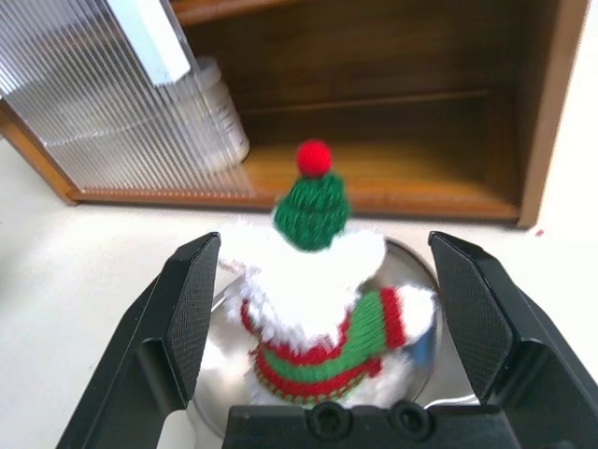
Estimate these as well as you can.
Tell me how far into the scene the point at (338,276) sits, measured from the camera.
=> 156mm
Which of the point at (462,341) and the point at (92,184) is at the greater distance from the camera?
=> the point at (92,184)
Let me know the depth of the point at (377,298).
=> 184mm
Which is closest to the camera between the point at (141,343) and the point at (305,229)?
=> the point at (141,343)
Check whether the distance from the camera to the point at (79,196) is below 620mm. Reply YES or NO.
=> YES
